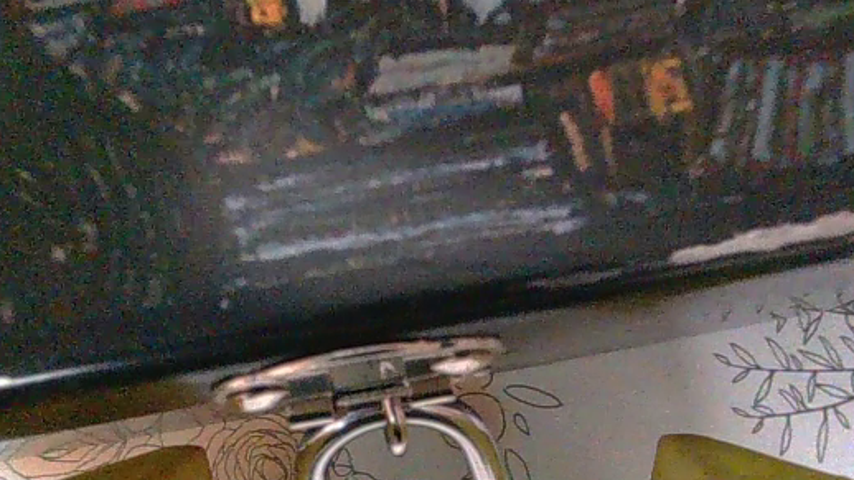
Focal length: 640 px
**Fingertips: closer than 14 cm to the blue painted tin box located at (x=432, y=89)?**
Yep.

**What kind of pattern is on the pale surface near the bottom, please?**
Line-drawn flowers and leaves

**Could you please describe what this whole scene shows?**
A dark, box-like object with a painted surface of short, colourful strokes fills most of the view. A shiny metal clasp is fixed below it, on a pale area with floral line drawings. Two olive-yellow gripper tips show at the bottom of the photo.

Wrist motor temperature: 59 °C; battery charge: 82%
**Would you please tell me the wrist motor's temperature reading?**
The wrist motor temperature is 59 °C.

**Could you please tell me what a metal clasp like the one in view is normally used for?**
Fastening something shut

